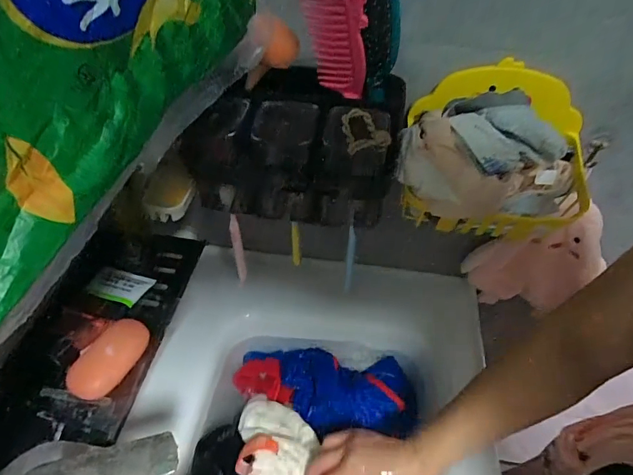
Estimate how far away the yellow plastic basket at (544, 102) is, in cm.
44.4
